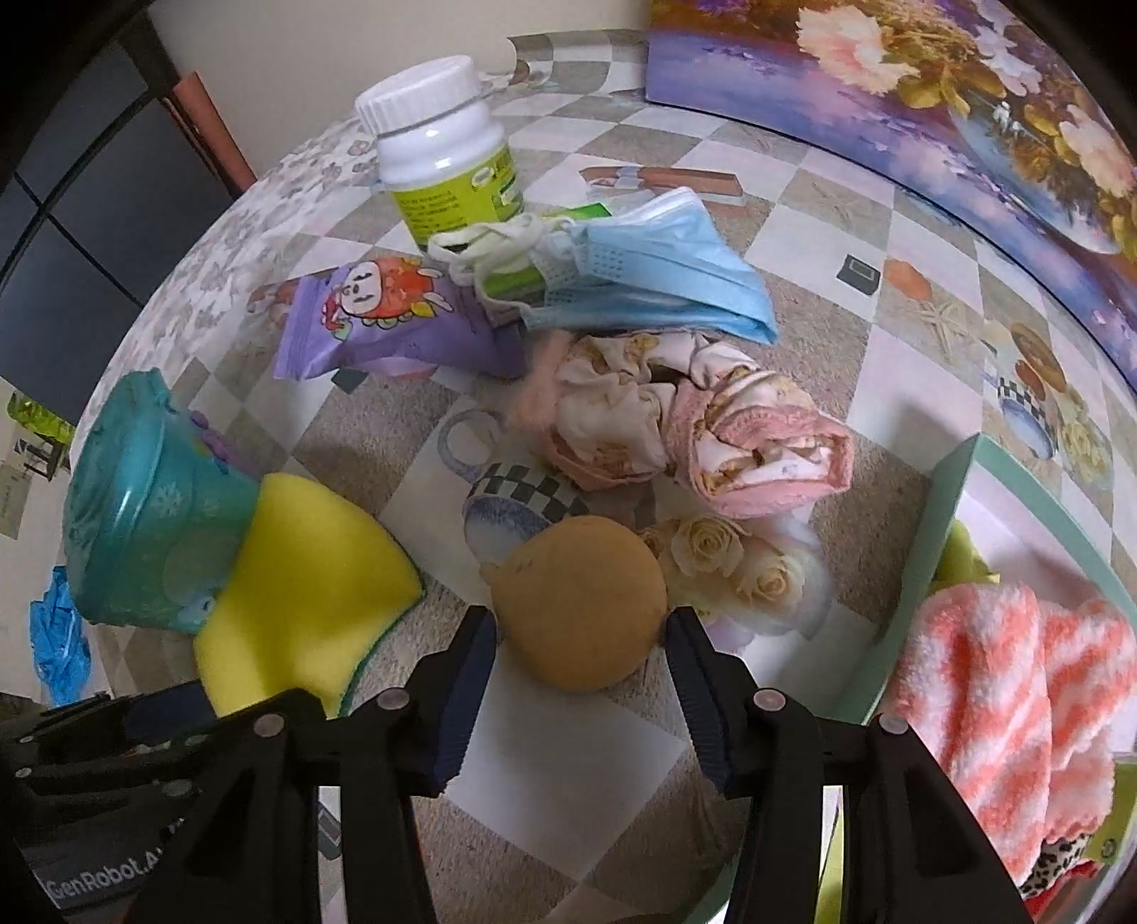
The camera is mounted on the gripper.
In the robot's view, is the tan ball narrower than 3 centimetres? Write 1 for yes and 0 for no. -> 0
To bring the white bottle to the blue face mask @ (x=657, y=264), should the robot move it toward the left or the right side of the image? -> right
When the tan ball is moved to the white bottle, is the motion up or down in the image? -> up
Starting at the tan ball in the picture, would you move down or up to reach the blue face mask? -> up
